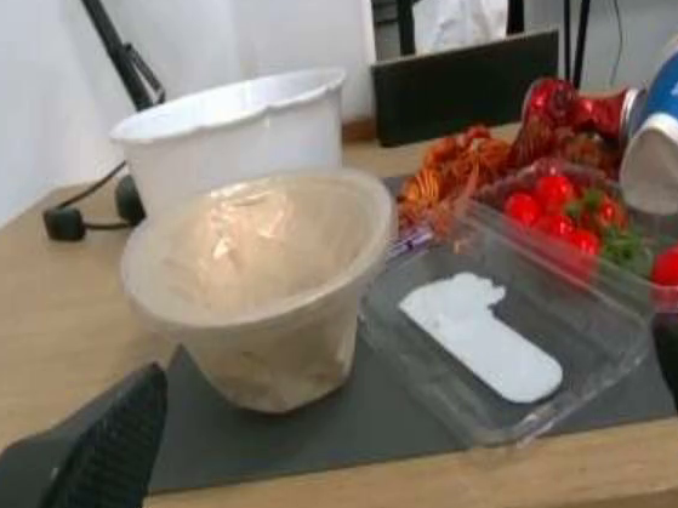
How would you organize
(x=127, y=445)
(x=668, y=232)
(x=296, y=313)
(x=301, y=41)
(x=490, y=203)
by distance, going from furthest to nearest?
1. (x=301, y=41)
2. (x=490, y=203)
3. (x=668, y=232)
4. (x=296, y=313)
5. (x=127, y=445)

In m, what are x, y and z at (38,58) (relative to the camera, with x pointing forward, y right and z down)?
(0.845, -0.415, -0.201)

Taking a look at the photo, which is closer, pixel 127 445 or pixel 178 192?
pixel 127 445

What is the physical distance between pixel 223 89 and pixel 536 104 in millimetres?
333

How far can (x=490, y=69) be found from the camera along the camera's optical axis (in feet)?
2.344

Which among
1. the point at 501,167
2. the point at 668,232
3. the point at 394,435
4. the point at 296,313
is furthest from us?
the point at 501,167

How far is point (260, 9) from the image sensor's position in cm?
77.3

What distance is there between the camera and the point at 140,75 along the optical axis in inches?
27.96

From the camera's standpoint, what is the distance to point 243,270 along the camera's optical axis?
389mm

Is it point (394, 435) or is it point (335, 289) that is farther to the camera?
point (394, 435)

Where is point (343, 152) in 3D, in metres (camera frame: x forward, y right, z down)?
(0.768, 0.009, -0.096)

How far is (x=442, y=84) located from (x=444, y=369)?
46.1 cm

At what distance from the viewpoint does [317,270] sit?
0.373 meters

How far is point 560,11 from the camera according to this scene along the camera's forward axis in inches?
105.84

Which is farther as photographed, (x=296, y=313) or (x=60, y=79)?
(x=60, y=79)

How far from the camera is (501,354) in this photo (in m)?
0.306

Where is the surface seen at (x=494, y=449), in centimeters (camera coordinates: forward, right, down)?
(25.3, 6.9, 6.5)

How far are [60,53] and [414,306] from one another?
0.682 m

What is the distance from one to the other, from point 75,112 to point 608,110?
2.303ft

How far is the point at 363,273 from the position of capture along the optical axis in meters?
0.251

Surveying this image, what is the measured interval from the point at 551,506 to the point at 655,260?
145 mm

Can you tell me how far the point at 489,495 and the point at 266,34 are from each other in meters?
0.637

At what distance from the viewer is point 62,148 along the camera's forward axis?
2.879 ft
